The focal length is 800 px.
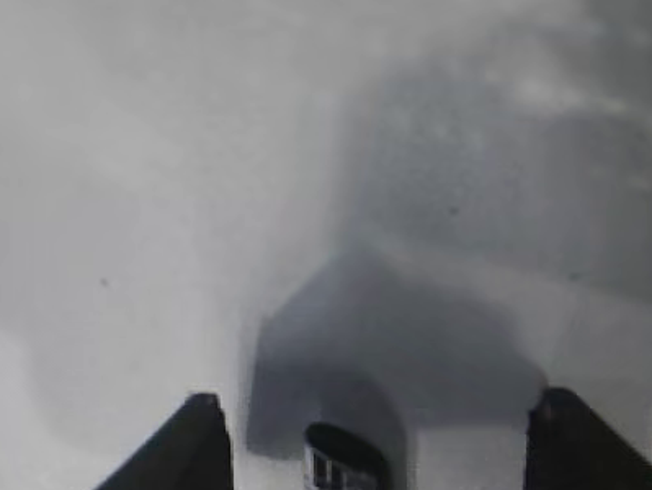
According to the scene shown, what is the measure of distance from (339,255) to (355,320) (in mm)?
10

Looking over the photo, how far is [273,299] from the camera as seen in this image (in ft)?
0.41

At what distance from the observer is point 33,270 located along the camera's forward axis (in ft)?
0.44

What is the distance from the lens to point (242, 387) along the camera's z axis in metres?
0.13

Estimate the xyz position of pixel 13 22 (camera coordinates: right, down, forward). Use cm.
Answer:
(-4.7, -3.4, 12.6)

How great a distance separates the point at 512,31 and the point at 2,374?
9.9cm

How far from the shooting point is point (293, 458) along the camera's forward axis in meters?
0.13

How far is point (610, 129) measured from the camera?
10.8 cm

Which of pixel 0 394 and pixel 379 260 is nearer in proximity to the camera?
pixel 379 260

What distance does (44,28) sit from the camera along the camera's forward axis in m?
0.12

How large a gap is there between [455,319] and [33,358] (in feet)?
0.23

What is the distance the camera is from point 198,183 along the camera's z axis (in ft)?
0.41

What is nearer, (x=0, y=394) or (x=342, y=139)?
(x=342, y=139)

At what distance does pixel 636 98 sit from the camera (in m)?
0.11

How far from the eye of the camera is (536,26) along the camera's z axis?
0.354 ft

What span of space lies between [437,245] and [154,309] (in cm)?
4.6

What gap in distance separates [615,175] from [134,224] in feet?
0.24

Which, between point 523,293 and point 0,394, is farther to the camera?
point 0,394

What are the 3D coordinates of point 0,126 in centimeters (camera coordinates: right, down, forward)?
(-5.0, -1.8, 13.0)

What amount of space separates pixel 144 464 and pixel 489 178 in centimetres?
5.9

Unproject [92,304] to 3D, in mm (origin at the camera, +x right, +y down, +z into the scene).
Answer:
(-37, 10, 132)
